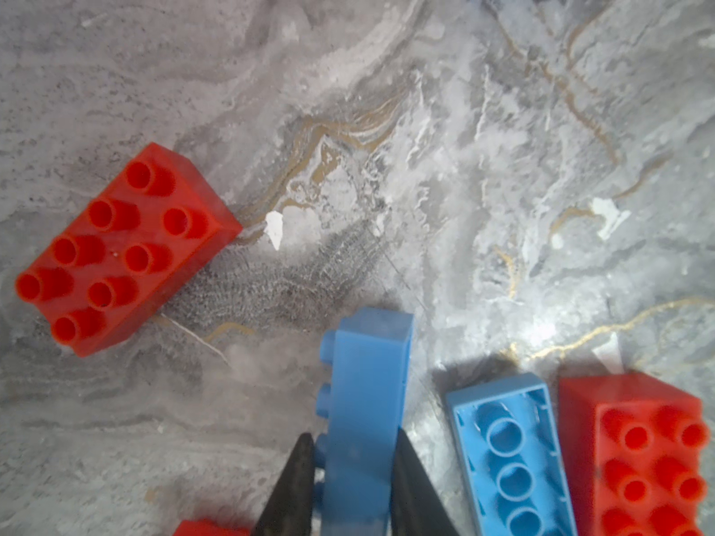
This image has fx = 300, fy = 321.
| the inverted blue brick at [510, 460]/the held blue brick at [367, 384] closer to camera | held blue brick |
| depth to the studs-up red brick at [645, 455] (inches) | 4 |
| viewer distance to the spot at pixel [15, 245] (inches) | 4 |
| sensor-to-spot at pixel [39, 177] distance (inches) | 4 |
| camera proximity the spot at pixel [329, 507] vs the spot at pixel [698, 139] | spot at pixel [329, 507] |
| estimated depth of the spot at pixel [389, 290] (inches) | 4 |
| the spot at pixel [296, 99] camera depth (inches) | 4 |
